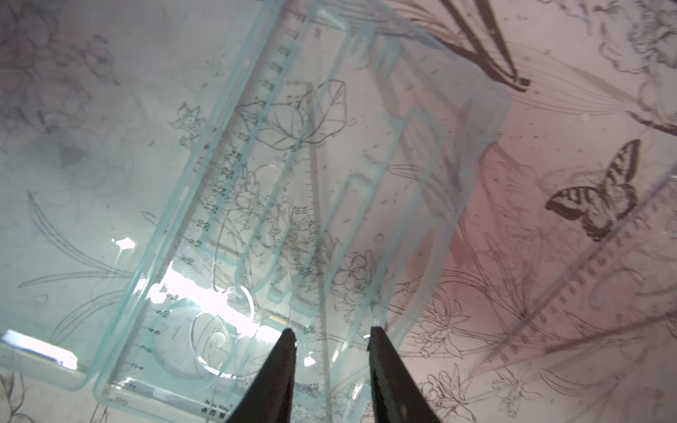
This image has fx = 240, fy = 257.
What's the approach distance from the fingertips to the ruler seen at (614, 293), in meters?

0.076

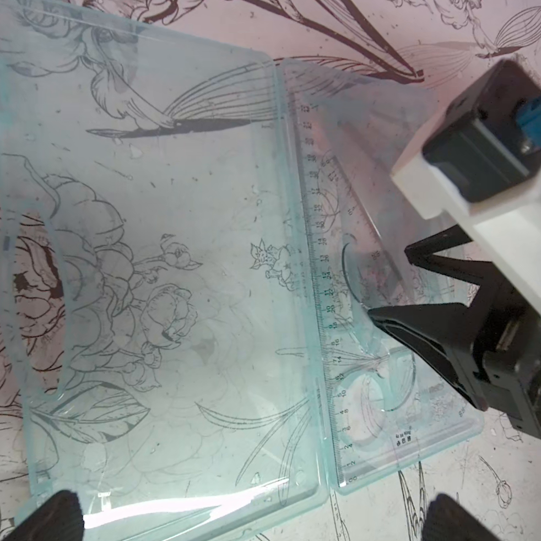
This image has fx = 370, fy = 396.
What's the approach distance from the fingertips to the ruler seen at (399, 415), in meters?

0.138

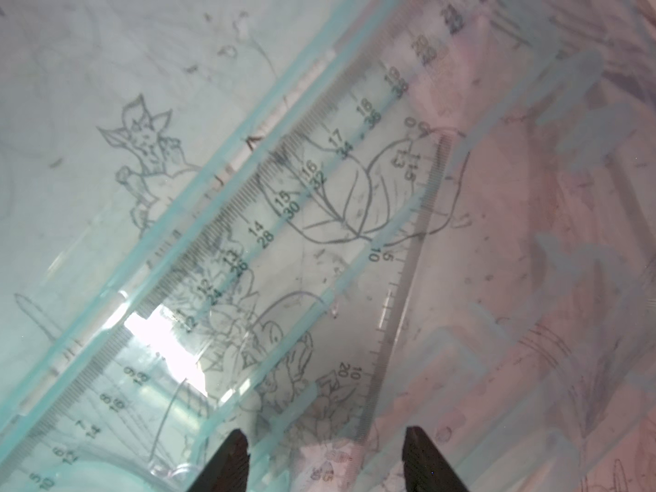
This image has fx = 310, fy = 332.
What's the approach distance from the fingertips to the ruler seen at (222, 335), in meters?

0.015

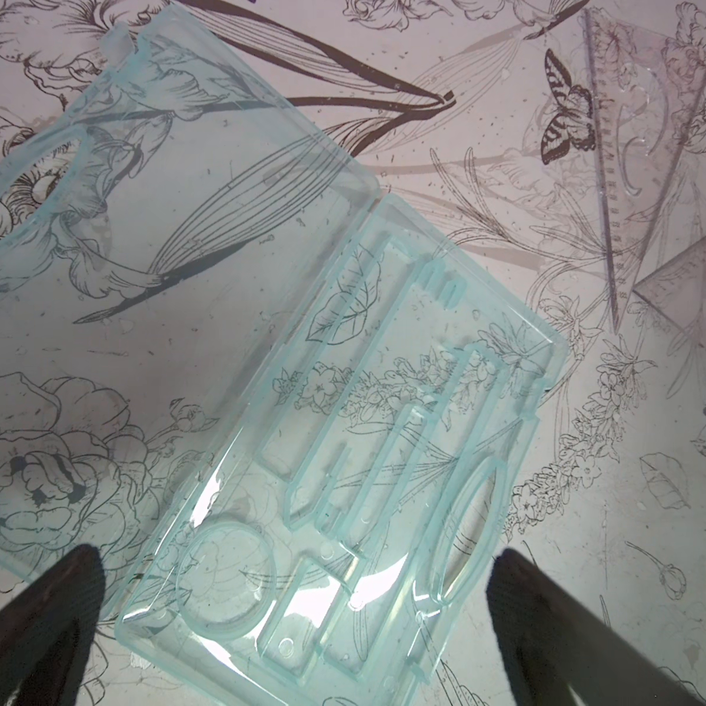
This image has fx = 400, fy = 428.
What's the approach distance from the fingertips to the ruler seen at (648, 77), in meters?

0.315

